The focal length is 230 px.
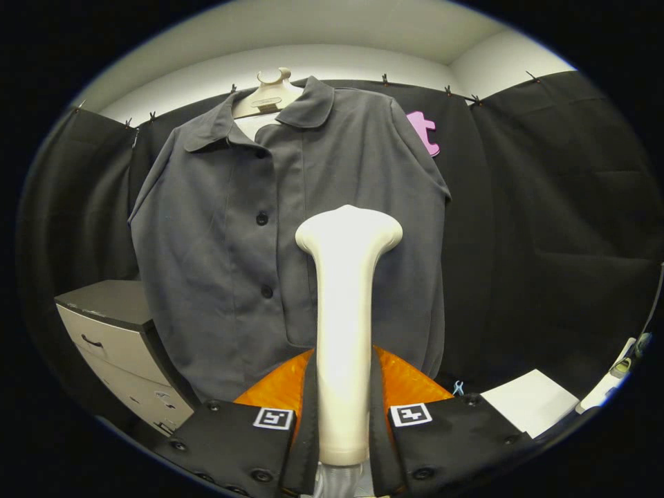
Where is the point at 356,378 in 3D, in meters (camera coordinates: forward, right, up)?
(0.100, 0.012, -0.078)

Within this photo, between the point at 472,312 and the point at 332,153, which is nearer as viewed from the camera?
the point at 332,153

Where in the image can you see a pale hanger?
[270,93]

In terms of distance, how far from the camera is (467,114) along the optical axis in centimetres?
85.3

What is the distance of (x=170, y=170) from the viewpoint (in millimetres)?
264

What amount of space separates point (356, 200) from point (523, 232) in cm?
93.3

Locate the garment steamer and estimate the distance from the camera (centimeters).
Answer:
(344, 303), 13.2 centimeters

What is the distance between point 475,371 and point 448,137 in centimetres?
140.0

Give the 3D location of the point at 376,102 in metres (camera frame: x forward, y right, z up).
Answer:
(0.280, 0.066, 0.265)

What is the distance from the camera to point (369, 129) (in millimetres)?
273

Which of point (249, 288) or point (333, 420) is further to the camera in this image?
point (249, 288)

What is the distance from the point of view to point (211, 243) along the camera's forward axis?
0.26 meters

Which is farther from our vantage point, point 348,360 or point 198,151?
point 198,151

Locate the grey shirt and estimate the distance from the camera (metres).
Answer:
[218, 249], 0.263 metres

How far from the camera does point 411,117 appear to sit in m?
0.85

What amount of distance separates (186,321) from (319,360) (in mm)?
247

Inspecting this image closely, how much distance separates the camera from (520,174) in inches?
27.82

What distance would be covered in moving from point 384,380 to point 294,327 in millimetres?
180

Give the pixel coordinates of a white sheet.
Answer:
(532, 401)

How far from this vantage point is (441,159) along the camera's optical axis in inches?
34.12

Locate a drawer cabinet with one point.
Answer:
(115, 339)

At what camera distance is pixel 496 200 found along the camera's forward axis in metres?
0.85
